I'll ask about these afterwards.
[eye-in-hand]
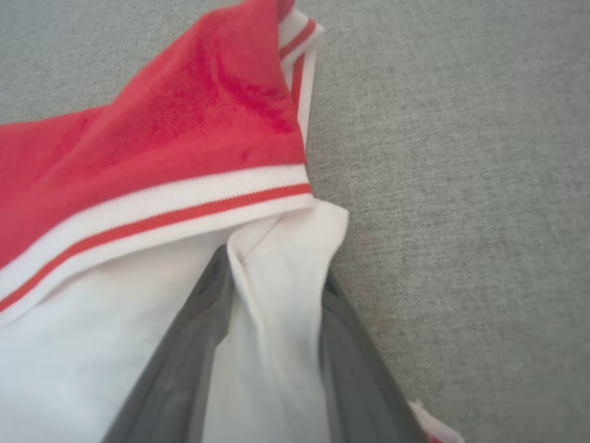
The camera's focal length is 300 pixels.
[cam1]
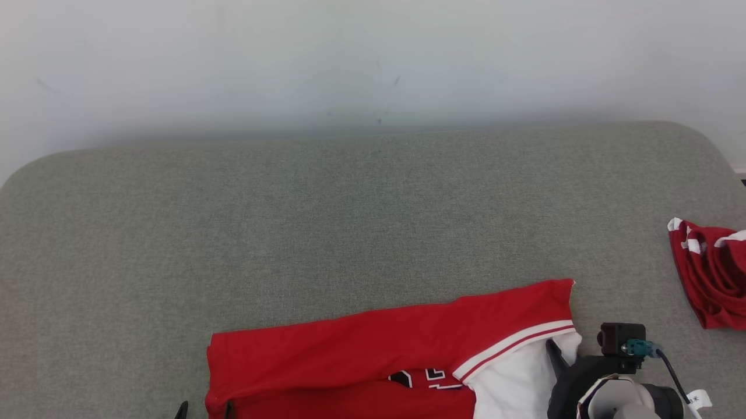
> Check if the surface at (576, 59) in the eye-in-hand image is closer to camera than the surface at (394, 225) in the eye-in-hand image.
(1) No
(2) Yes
1
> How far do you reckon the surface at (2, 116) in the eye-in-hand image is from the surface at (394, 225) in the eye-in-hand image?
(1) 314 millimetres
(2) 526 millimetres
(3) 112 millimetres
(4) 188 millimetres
4
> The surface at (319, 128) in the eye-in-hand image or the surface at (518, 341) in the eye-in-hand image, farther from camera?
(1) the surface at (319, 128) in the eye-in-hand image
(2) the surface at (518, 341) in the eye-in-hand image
1
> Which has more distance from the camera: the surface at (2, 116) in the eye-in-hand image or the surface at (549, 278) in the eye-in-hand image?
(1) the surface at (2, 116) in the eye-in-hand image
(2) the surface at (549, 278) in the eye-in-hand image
1
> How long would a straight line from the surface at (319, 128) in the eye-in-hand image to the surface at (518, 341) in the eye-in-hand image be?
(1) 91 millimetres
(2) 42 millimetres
1
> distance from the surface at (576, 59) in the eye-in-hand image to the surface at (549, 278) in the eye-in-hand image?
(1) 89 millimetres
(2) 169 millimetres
1
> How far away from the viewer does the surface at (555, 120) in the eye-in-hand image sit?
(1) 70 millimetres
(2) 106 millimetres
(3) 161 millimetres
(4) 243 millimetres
2
